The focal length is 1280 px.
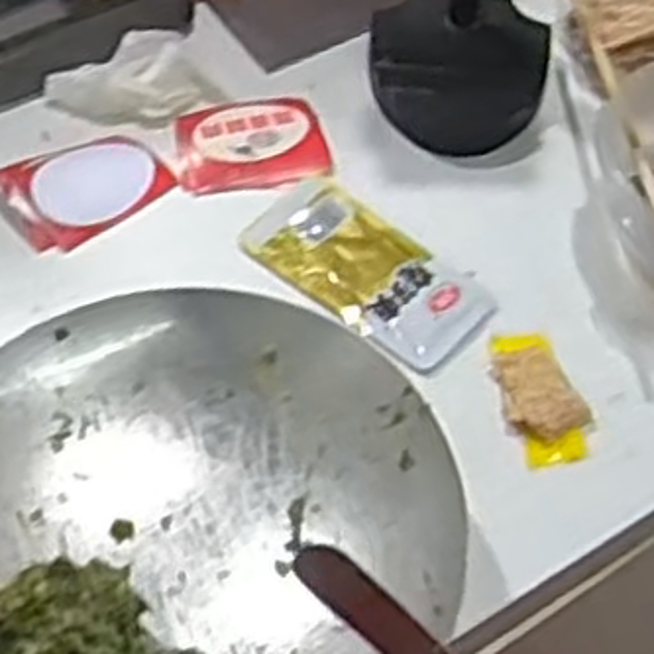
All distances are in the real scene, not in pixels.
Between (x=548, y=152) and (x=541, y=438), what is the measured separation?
0.616ft

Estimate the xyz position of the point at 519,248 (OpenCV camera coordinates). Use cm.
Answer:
(9.8, -4.0, 65.0)

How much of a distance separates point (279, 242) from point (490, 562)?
0.645 feet

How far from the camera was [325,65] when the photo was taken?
73.3cm

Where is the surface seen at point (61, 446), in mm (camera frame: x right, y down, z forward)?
(-113, 51, 559)

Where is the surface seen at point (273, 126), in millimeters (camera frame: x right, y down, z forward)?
(-29, -109, 692)

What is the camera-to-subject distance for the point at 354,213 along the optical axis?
0.655 m

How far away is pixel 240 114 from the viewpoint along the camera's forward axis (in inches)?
27.57

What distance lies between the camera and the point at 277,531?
1.789 ft

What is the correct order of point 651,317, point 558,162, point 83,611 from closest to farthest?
point 83,611, point 651,317, point 558,162

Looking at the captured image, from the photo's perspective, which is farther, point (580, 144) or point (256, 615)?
point (580, 144)

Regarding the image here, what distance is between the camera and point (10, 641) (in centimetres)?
49.3

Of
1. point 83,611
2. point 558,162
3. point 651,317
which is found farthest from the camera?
point 558,162

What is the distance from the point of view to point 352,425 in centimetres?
55.3

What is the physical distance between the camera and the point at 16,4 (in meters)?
0.717

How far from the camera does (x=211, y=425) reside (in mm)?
568

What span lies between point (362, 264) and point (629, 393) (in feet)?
0.468

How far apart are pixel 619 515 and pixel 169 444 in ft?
0.649

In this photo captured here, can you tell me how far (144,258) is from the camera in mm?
645

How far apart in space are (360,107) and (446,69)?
0.172ft

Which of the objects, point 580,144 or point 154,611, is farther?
point 580,144

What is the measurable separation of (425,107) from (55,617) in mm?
344

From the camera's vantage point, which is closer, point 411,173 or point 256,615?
point 256,615
